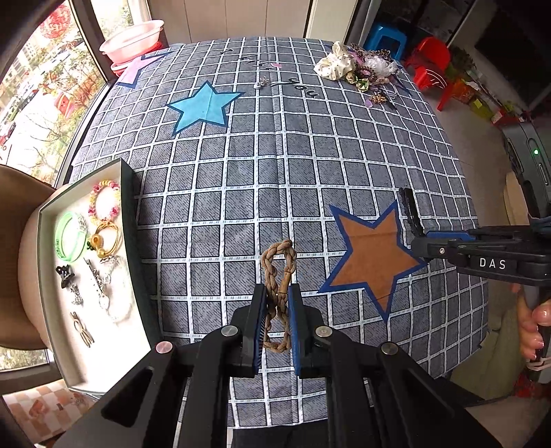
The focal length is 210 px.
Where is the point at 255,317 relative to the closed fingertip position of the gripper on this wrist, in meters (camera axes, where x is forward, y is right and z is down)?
(-0.042, -0.010, 0.001)

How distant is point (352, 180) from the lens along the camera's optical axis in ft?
0.878

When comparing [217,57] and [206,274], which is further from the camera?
[217,57]

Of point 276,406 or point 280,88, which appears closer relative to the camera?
point 276,406

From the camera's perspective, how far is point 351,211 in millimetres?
256

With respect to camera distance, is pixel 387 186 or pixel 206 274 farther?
pixel 387 186

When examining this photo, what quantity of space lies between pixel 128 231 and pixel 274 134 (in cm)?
22.9

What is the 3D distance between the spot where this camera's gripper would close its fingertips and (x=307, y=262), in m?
0.110

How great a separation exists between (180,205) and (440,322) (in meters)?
0.400

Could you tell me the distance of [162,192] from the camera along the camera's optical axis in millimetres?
243

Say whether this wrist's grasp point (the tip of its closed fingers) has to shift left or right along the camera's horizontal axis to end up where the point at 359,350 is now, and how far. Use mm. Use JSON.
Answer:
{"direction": "right", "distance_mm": 32}

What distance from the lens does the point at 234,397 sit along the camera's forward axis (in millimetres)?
191

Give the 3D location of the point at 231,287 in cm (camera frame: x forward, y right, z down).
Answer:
(22.3, -5.1, 5.6)

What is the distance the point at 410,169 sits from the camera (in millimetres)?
286

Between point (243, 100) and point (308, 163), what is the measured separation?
0.158m

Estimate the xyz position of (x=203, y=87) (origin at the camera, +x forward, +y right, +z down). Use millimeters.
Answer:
(295, -133, -264)

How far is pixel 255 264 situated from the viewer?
231 mm

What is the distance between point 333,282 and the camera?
0.763 ft

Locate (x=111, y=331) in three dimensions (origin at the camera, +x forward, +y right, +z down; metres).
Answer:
(0.188, -0.214, 0.122)

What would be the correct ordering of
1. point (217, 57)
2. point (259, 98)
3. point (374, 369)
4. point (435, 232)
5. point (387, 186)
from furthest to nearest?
point (217, 57)
point (259, 98)
point (387, 186)
point (435, 232)
point (374, 369)

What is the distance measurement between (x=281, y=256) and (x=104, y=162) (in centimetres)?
32.3

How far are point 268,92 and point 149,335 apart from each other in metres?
0.385

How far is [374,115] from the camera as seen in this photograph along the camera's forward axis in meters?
0.308

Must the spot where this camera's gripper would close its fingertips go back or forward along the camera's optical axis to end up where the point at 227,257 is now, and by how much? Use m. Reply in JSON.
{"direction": "forward", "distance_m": 0.098}

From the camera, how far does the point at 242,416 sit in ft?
0.602

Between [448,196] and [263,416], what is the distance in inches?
17.50

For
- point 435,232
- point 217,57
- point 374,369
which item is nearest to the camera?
point 374,369
